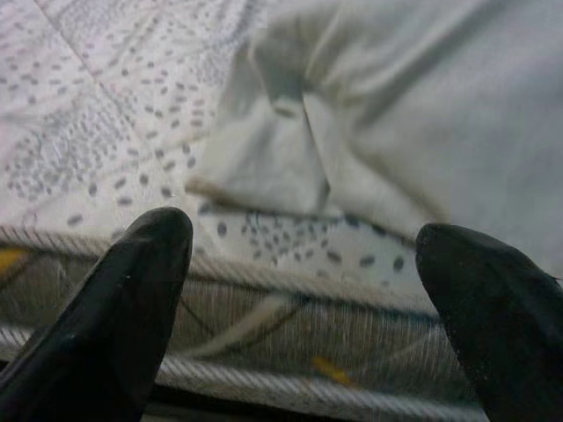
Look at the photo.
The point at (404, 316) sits 17.2 cm from the camera.
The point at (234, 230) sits 19.6 cm from the camera.
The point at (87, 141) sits 23.6 cm from the camera.
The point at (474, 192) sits 13.9 cm from the camera.
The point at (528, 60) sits 12.0 cm from the camera.
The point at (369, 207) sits 18.7 cm from the camera.
